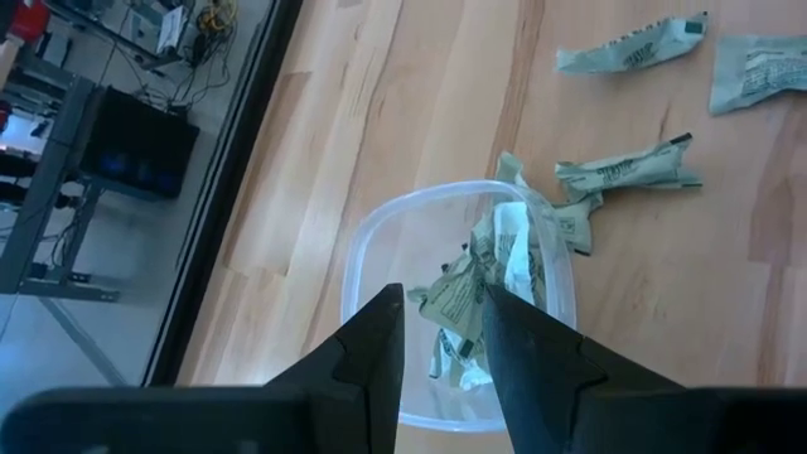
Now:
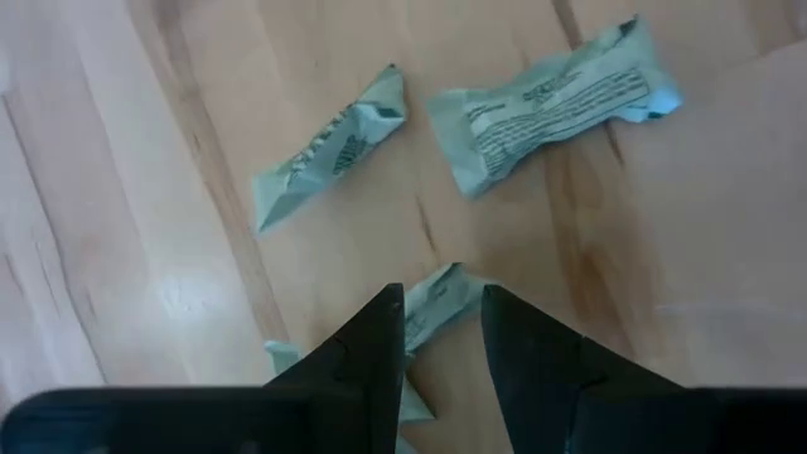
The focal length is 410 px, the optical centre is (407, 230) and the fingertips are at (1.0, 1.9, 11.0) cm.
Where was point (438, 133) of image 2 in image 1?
[717, 59]
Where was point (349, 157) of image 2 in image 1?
[638, 58]
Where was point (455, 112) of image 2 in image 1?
[739, 50]
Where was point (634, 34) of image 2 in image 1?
out of view
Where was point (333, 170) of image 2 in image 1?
[624, 60]
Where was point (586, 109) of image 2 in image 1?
out of view
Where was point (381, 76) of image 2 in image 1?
[694, 15]
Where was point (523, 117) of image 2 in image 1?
[797, 60]
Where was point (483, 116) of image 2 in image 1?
[761, 56]
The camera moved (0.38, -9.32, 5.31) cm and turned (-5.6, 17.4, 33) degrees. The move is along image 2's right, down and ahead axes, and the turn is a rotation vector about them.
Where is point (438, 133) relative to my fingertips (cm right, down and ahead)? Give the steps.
Same point in image 1: (717, 59)
Lens distortion: small
With the camera's turn undone = (717, 59) rotated by (5.6, -17.4, -33) degrees = (436, -65)
Parallax in y = -65 − 133 = -198 px
Pixels from centre = -65 − 230 = -295 px
Depth = (focal length × move down − pixels from centre × move ahead) / parallax = (410 × (-9.32) − (-295) × 5.31) / (-198) = (-3821.2 − (-1566.45)) / (-198) = -2254.75 / (-198) = 11.4 cm
Right of the camera = (x − centre x) × depth / focal length = (438 − 407) × 11.4 / 410 = 0.9 cm
Down from the camera = (y − centre y) × depth / focal length = (133 − 230) × 11.4 / 410 = -2.7 cm
From the fingertips = (right, down, depth) − fingertips = (0.9, -2.7, 11.4) − (1.0, 1.9, 11.0) = (-0.1, -4.6, 0.4) cm
Between the fingers? no
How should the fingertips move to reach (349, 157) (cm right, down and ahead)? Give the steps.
Same point in image 1: (638, 58)
Lens distortion: small
With the camera's turn undone = (638, 58) rotated by (5.6, -17.4, -33) degrees = (375, -38)
Parallax in y = -38 − 157 = -195 px
Pixels from centre = -38 − 230 = -268 px
Depth = (focal length × move down − pixels from centre × move ahead) / parallax = (410 × (-9.32) − (-268) × 5.31) / (-195) = (-3821.2 − (-1423.08)) / (-195) = -2398.12 / (-195) = 12.3 cm
Right of the camera = (x − centre x) × depth / focal length = (349 − 407) × 12.3 / 410 = -1.7 cm
Down from the camera = (y − centre y) × depth / focal length = (157 − 230) × 12.3 / 410 = -2.2 cm
From the fingertips = (right, down, depth) − fingertips = (-1.7, -2.2, 12.3) − (1.0, 1.9, 11.0) = (-2.7, -4.1, 1.3) cm
Between the fingers? no
